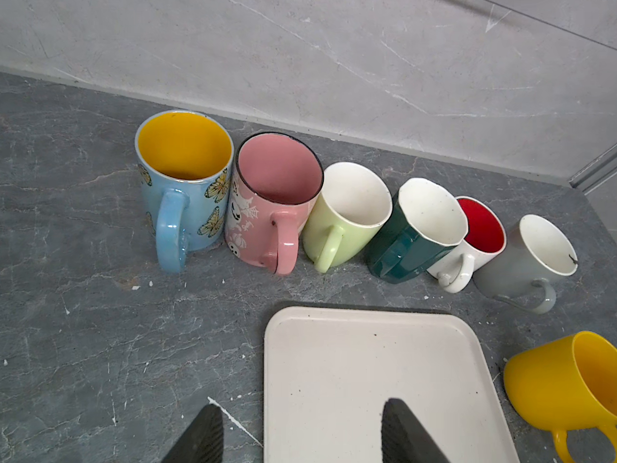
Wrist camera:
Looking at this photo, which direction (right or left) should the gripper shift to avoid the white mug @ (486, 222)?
Left
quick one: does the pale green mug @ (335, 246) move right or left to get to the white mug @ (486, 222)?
Right
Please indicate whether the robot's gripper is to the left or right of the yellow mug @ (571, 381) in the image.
Left
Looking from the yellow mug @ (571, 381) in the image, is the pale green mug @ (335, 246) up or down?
Up
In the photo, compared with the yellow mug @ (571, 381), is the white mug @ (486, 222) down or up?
Up
